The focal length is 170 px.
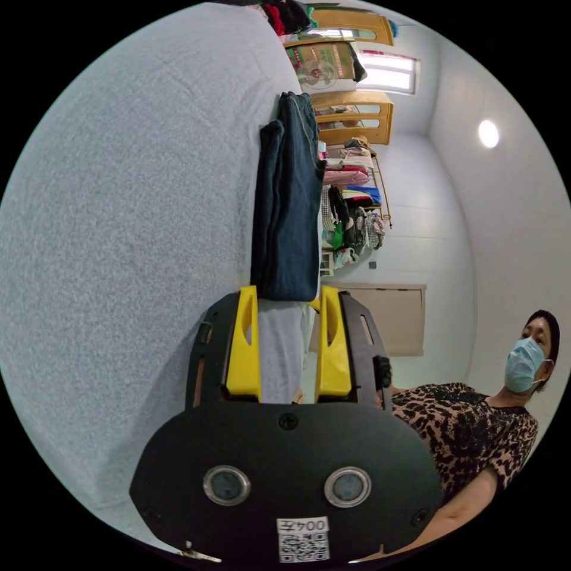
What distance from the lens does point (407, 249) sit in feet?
6.91

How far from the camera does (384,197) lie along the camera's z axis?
218.7 centimetres

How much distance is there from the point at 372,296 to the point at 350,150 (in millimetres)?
2329

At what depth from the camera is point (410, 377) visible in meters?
1.94

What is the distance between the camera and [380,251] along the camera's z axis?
2.22 m

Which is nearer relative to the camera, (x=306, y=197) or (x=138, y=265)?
(x=138, y=265)

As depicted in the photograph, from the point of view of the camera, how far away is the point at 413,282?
205.7cm

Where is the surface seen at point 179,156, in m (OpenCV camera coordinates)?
(-0.079, -0.098, 0.083)

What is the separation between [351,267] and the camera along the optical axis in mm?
2329

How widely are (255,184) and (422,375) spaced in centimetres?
304.8

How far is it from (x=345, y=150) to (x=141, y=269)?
317.1cm

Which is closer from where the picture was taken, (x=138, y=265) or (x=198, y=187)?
(x=138, y=265)

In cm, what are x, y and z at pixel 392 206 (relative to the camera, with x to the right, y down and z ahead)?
(168.3, -137.0, 219.8)

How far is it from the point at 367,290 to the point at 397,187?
6.191 ft

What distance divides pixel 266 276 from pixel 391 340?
2.51 meters

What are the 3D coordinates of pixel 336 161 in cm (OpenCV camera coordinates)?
(68.0, -180.5, 187.7)

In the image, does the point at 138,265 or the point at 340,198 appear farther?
the point at 340,198

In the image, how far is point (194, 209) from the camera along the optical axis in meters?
0.11

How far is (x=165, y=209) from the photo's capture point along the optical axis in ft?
0.28

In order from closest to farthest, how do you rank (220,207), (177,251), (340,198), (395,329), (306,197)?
(177,251) → (220,207) → (306,197) → (340,198) → (395,329)

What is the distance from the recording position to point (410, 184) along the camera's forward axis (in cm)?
211.0

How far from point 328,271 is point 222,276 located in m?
2.10

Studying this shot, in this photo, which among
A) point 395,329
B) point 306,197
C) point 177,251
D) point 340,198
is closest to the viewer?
point 177,251
